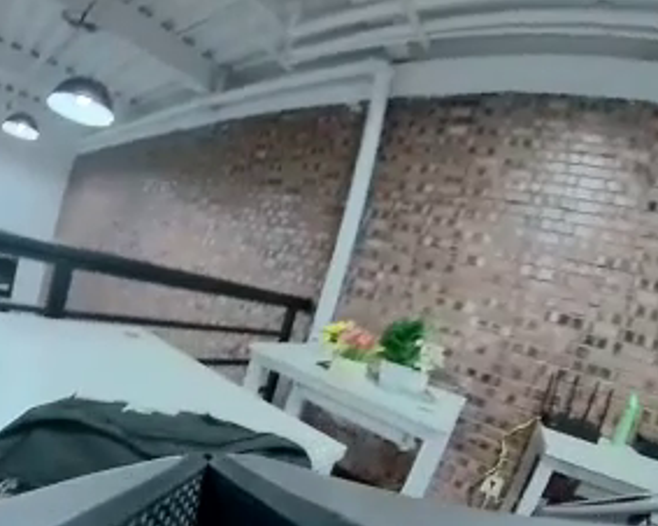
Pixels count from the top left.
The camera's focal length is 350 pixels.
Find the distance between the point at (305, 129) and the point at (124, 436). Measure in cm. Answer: 265.3 centimeters
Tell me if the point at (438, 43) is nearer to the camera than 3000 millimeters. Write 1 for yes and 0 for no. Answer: 1
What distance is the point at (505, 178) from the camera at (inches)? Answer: 76.0 inches
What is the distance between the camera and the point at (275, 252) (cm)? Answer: 256.6 centimeters
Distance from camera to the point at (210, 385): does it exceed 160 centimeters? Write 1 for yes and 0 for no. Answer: 0
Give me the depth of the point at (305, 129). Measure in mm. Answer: 2666 millimeters
